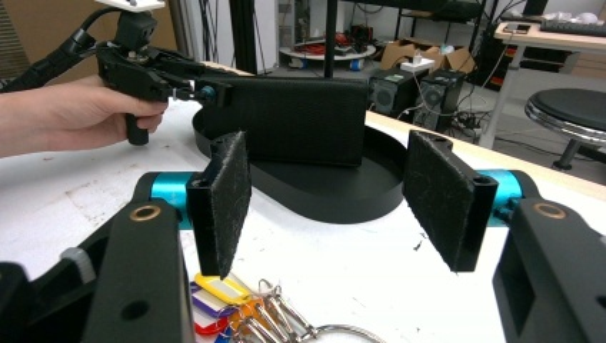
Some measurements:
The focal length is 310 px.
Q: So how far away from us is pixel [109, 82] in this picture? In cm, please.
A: 31.4 cm, roughly.
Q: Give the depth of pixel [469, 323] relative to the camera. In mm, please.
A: Roughly 208 mm from the viewpoint.
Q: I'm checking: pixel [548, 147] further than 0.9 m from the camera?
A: Yes.
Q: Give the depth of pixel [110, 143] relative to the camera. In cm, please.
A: About 36.4 cm from the camera.
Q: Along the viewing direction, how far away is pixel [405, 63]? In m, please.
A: It's 1.693 m away.
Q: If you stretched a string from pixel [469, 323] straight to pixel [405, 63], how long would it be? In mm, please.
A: About 1697 mm apart.
